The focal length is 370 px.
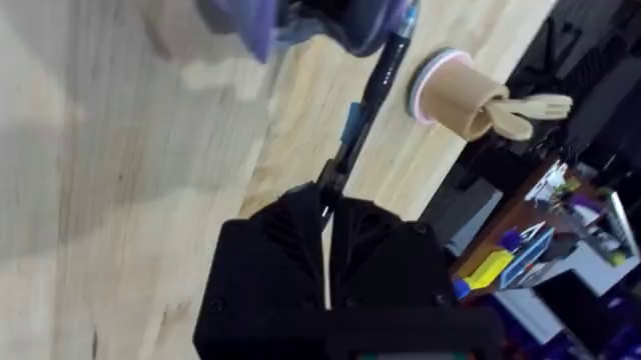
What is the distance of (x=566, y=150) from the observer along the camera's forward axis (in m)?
1.112

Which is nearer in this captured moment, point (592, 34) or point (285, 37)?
point (285, 37)

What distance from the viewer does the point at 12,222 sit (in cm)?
23.3

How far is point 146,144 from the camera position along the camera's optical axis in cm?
25.0

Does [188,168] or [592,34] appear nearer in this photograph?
[188,168]

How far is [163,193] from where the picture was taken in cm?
28.2

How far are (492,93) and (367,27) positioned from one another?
7.12 inches

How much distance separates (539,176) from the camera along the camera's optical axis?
1104 millimetres

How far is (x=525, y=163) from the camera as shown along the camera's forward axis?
123.2 centimetres

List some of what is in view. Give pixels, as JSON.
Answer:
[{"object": "black pen", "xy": [366, 104]}]

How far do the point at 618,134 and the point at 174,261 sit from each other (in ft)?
7.469

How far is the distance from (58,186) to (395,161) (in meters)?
0.322

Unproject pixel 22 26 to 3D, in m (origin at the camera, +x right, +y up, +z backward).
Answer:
(-0.148, 0.073, -0.179)

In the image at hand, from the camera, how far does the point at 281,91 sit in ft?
0.935

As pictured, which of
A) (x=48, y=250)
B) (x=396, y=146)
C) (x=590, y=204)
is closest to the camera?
(x=48, y=250)

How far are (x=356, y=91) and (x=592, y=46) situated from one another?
9.912ft

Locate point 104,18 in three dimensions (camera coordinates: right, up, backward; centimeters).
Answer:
(-11.7, 8.4, -19.5)

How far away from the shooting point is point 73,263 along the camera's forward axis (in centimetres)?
27.6
